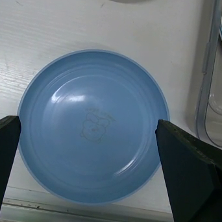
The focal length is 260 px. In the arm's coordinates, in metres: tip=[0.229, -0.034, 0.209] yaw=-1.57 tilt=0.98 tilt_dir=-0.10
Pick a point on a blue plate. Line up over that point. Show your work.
Blue plate: pixel (93, 125)
Where the gripper would land: (72, 120)
Offset right in the picture ≈ 0.029 m
Offset up in the picture ≈ -0.006 m
Picture right, in the arm's axes = (cos(yaw), sin(yaw)) = (cos(-1.57), sin(-1.57)) = (0.001, -1.000)
Picture up, in the arm's axes = (-sin(yaw), cos(yaw)) = (1.000, 0.001)
Move = offset right × picture right + offset up × picture up = 0.029 × (0.001, -1.000) + (-0.006) × (1.000, 0.001) = (-0.006, -0.029) m
New position = tip + move = (0.229, -0.034) + (-0.006, -0.029) = (0.223, -0.063) m
Length of the move = √((-0.006)² + (-0.029)²) = 0.030 m
Lined up already (within 0.02 m)? 0.030 ≥ 0.02, so no
